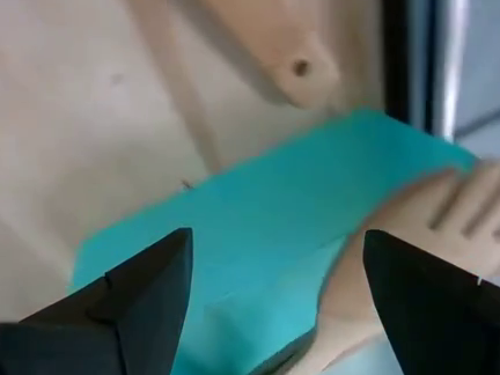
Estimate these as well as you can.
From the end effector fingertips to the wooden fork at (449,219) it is eighty-seven millimetres.
